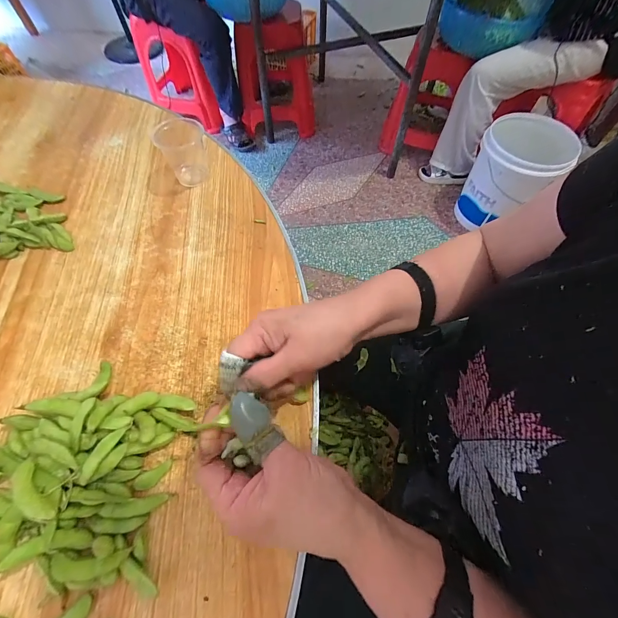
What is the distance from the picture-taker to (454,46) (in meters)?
1.16

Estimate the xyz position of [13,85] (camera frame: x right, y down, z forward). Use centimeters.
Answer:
(-50.2, -38.1, 51.9)

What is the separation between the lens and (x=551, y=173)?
0.97m

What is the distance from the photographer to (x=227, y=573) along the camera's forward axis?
0.795ft

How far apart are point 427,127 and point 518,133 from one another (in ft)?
2.19

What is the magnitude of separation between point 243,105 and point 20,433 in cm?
155.2

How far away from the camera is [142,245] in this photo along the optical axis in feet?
1.27

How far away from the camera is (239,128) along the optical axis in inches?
56.79

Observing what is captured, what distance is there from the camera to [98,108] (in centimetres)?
51.2

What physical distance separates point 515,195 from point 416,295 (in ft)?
3.34

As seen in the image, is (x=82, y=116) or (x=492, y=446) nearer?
(x=492, y=446)

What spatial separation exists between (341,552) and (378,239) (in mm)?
1190

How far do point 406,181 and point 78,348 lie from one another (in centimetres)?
142.7

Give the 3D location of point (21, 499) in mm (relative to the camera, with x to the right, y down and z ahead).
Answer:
(-208, 138, 234)

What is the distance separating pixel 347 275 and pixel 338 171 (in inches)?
21.89

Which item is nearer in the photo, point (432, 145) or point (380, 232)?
point (380, 232)

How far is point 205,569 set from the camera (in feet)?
0.80

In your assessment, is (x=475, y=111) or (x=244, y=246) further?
(x=475, y=111)

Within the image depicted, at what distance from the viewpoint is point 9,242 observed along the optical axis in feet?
1.21

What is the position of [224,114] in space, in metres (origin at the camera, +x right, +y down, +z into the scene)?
(-0.399, -0.926, 1.450)

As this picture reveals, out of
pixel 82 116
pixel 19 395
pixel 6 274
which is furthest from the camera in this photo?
pixel 82 116

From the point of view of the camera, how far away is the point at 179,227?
1.311 ft

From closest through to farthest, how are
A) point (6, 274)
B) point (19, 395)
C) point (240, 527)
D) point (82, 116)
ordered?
point (240, 527)
point (19, 395)
point (6, 274)
point (82, 116)
